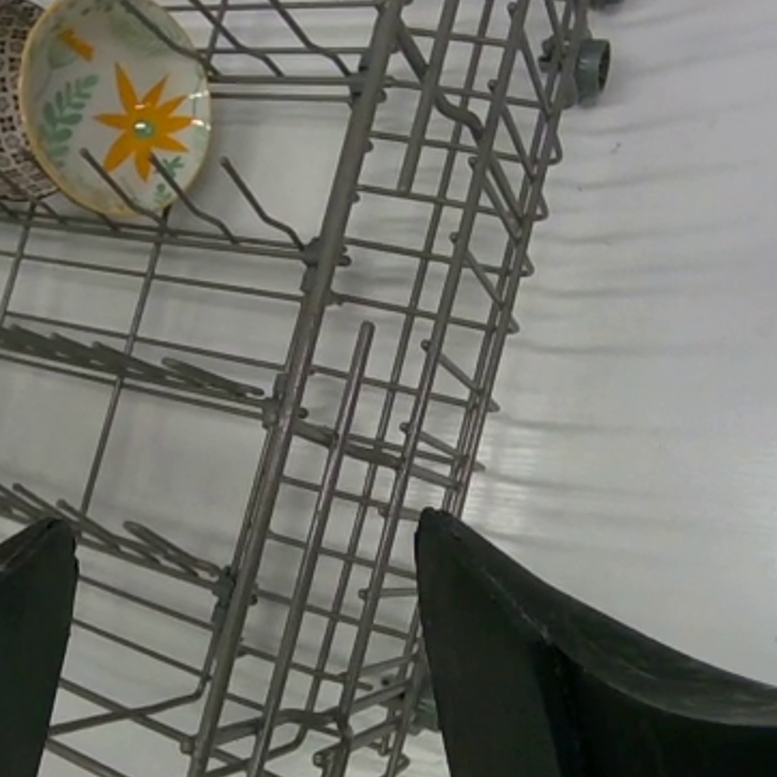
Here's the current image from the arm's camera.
### If the leaf-pattern bowl located at (114,82) is the target, which direction of camera turn would worsen the aim, left or right?
Right.

### For a grab at the centre of this view, which way would the grab be too far relative to the leaf-pattern bowl located at (114,82), right or left?
Right.

